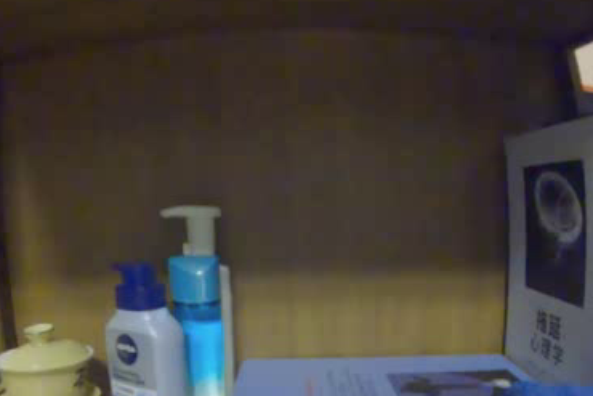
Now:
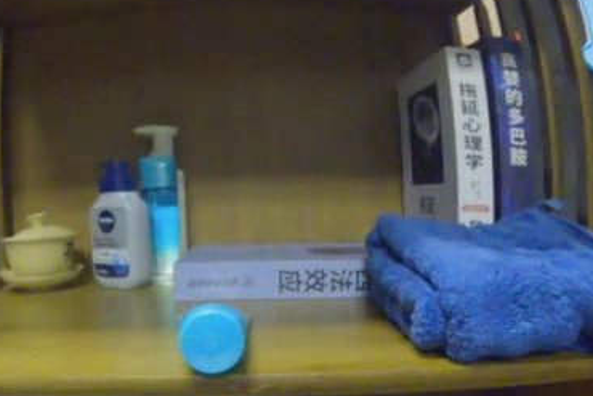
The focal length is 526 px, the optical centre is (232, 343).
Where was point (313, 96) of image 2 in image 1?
[399, 157]
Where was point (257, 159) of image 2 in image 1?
[325, 244]
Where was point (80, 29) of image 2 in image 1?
[87, 62]
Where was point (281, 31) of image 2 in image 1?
[354, 64]
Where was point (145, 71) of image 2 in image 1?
[174, 120]
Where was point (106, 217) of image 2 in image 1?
[127, 344]
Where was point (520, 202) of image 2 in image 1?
out of view
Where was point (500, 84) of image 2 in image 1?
out of view
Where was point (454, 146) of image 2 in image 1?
out of view
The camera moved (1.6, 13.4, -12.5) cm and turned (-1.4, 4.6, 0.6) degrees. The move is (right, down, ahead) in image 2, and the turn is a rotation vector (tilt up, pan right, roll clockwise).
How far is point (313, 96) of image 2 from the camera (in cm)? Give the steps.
In image 1: (399, 157)
Lens distortion: too large to triangulate
Depth ~ 55.3 cm
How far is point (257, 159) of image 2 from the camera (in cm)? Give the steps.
In image 1: (325, 244)
Lens distortion: too large to triangulate
Depth ~ 57.3 cm
